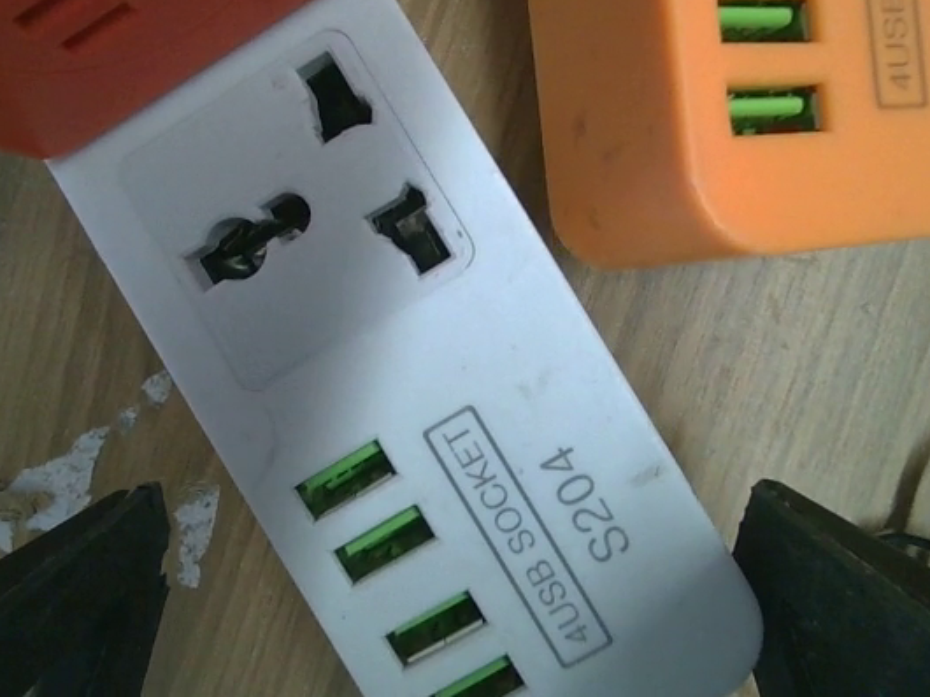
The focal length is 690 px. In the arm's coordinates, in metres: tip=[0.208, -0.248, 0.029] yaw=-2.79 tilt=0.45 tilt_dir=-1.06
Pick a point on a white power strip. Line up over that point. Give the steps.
White power strip: pixel (441, 450)
Where the gripper would land: (446, 529)
Error right in the picture ~ 0.000 m
Error up in the picture ~ 0.015 m
Picture right, in the arm's axes = (cos(yaw), sin(yaw)) = (cos(-2.79), sin(-2.79)) = (-0.939, -0.344)
Picture up, in the arm's axes = (-sin(yaw), cos(yaw)) = (0.344, -0.939)
Move = error right * picture right + error up * picture up = 0.000 * (-0.939, -0.344) + 0.015 * (0.344, -0.939) = (0.005, -0.014) m
Goal = tip + move = (0.208, -0.248) + (0.005, -0.014) = (0.213, -0.262) m
Distance to move = sqrt(0.005**2 + (-0.014)**2) = 0.015 m
Already lined up (within 0.02 m)? 0.015 < 0.02, so yes
